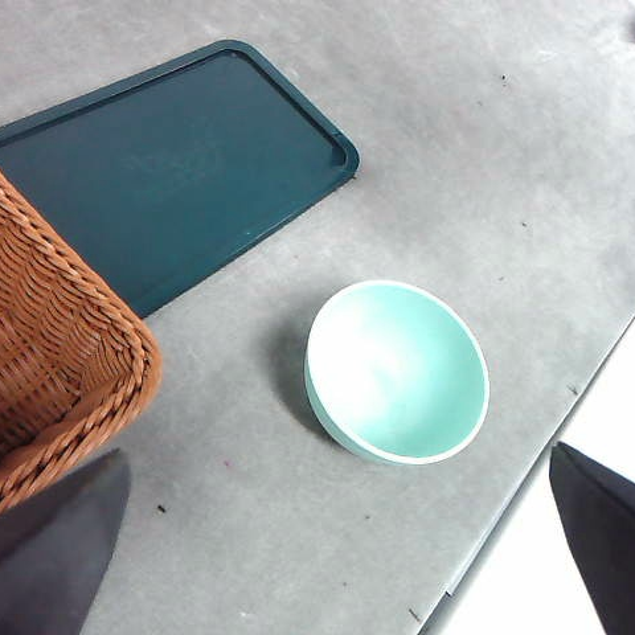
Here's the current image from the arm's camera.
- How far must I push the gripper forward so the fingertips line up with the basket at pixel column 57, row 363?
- The basket at pixel column 57, row 363: 20.2 centimeters.
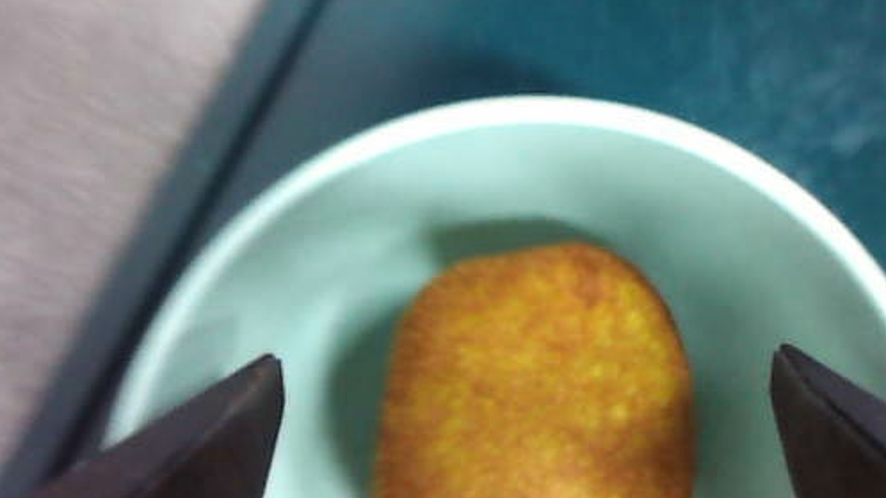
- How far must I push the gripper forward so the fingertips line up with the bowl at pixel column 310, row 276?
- The bowl at pixel column 310, row 276: 3.0 centimeters.
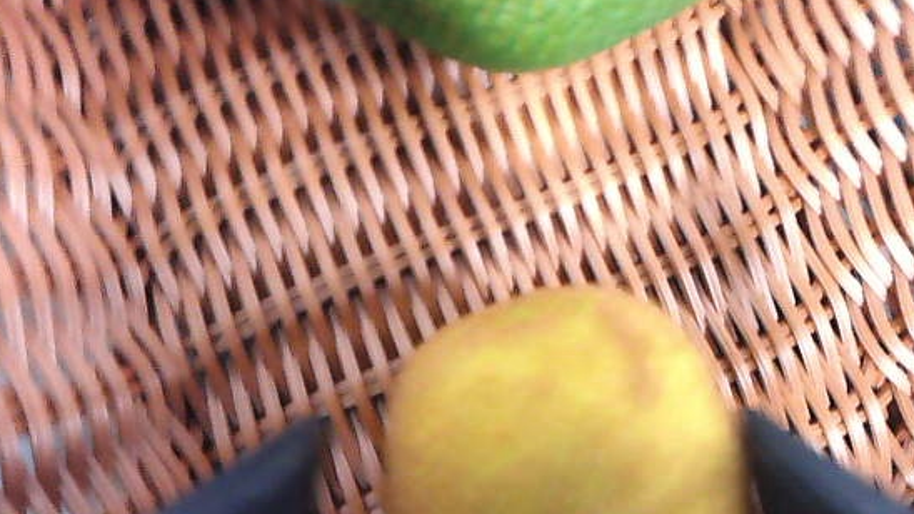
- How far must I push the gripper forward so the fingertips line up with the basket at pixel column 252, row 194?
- The basket at pixel column 252, row 194: 3.8 centimeters.
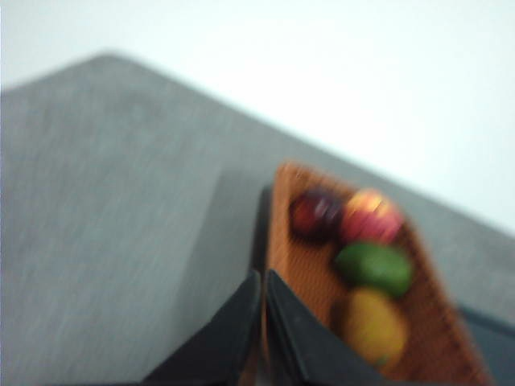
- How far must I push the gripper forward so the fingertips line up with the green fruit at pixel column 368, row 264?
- The green fruit at pixel column 368, row 264: 21.7 centimeters.
